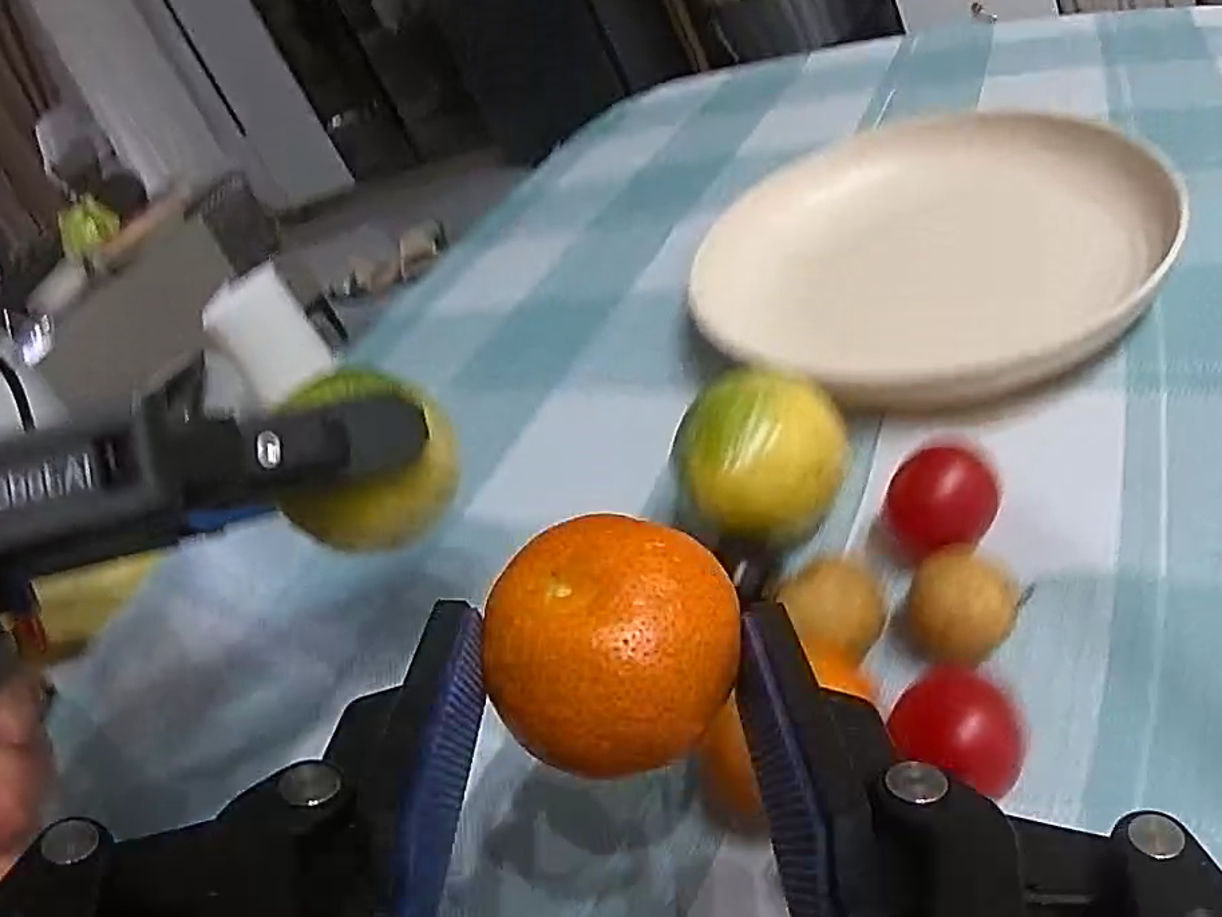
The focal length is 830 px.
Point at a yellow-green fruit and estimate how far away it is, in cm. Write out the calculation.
Position in the image: (758, 450)
Endpoints: (679, 434), (842, 477)
Apparent span = sqrt((842 - 679)**2 + (477 - 434)**2) = 169 px
Physical span ~ 4.4 cm
Depth = focal length * physical span / apparent span = 830 * 4.4 / 169 = 21.6 cm
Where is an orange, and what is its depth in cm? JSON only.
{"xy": [609, 625], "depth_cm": 10.7}
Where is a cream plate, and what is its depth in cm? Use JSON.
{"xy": [944, 256], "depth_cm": 29.2}
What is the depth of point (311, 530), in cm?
18.6
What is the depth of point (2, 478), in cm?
10.7
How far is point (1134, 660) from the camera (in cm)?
15.0
